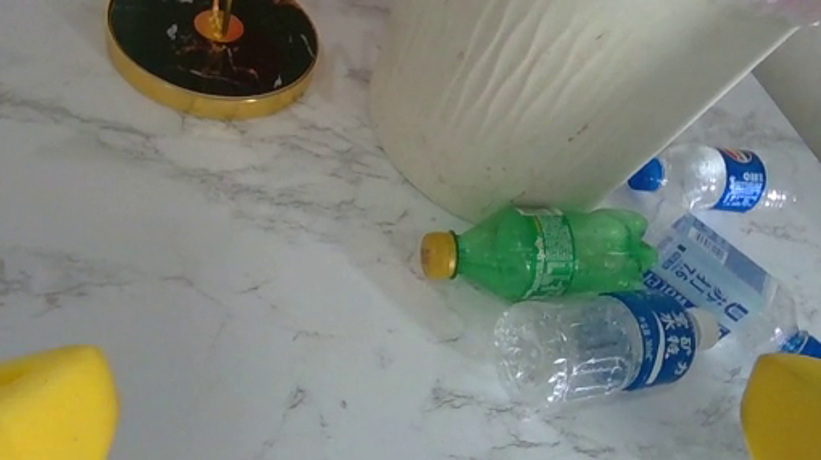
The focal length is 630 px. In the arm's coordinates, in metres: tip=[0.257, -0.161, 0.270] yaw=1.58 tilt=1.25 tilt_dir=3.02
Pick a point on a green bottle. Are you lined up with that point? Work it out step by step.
Green bottle: at (523, 253)
Where the gripper would land if lowered straight down: below the image
Gap right in the image ≈ 0.144 m
Gap up in the image ≈ 0.194 m
Image right, in the arm's axes = (cos(yaw), sin(yaw)) = (cos(1.58), sin(1.58)) = (-0.009, 1.000)
Image up, in the arm's axes = (-sin(yaw), cos(yaw)) = (-1.000, -0.009)
Move = gap right * image right + gap up * image up = 0.144 * (-0.009, 1.000) + 0.194 * (-1.000, -0.009) = (-0.195, 0.142) m
New position = tip + move = (0.257, -0.161) + (-0.195, 0.142) = (0.062, -0.019) m
Distance to move = sqrt((-0.195)^2 + 0.142^2) = 0.241 m
Lined up (within 0.02 m)? 0.241 >= 0.02, so no
